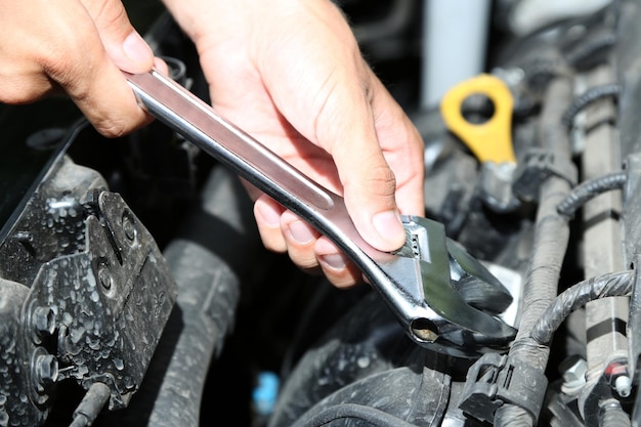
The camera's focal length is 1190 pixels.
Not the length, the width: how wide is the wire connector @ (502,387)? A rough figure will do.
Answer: 4 cm
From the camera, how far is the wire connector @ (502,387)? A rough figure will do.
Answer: 53 cm
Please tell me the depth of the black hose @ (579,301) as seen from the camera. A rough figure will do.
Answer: 54 cm
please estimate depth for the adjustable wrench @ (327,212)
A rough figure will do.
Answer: 60 cm
